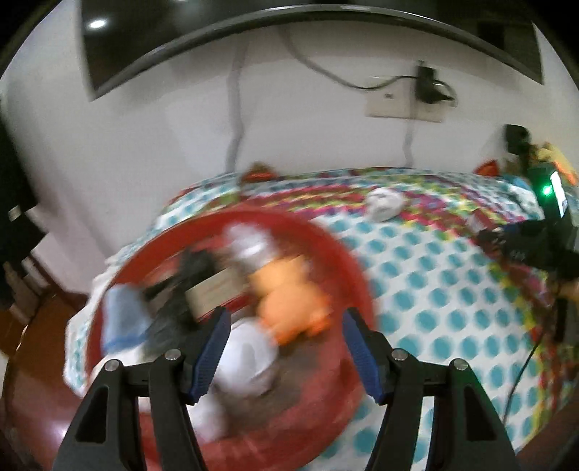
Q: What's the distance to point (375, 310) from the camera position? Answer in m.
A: 0.162 metres, roughly.
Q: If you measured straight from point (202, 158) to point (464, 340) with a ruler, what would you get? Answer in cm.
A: Roughly 53.1 centimetres.
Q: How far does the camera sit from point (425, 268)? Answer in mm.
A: I'd say 223 millimetres.
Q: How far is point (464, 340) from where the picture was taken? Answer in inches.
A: Estimated at 6.0 inches.
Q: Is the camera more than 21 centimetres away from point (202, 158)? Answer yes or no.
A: yes
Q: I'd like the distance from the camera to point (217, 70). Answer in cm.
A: Somewhere near 29.4 centimetres.
